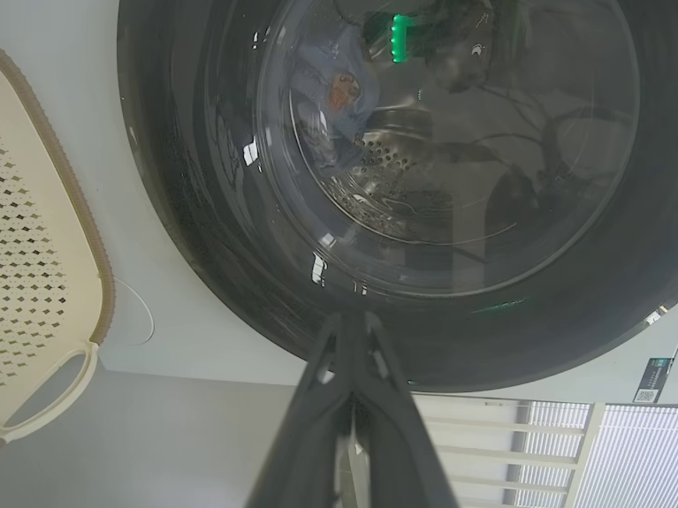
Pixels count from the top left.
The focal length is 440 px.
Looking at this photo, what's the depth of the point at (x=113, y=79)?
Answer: Depth: 0.366 m.
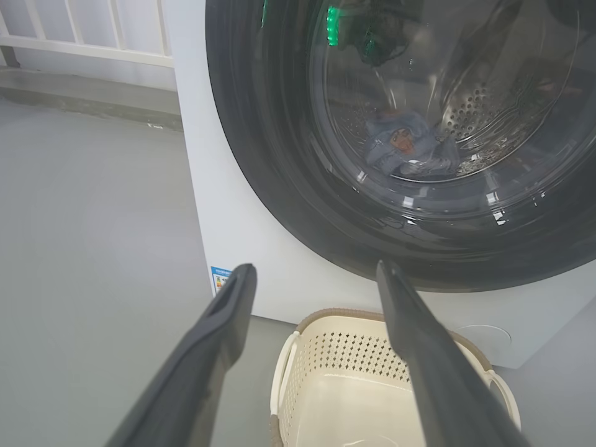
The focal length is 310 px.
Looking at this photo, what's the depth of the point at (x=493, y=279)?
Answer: Depth: 0.347 m.
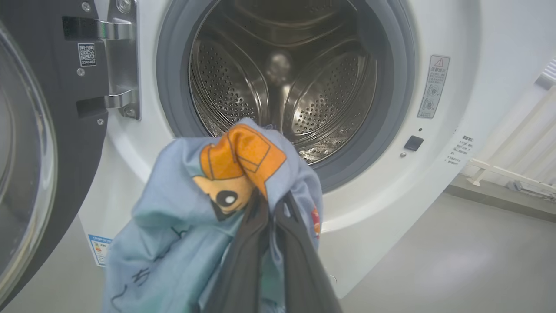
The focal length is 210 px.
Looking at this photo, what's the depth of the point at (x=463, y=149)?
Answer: Depth: 0.304 m.
